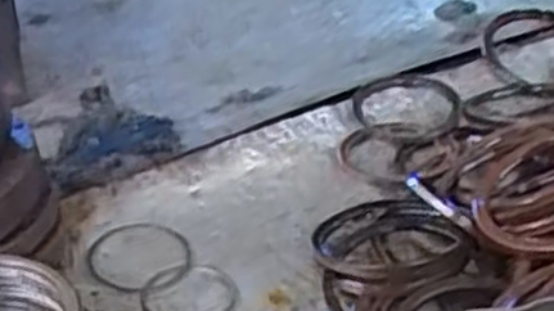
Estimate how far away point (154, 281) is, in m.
1.137
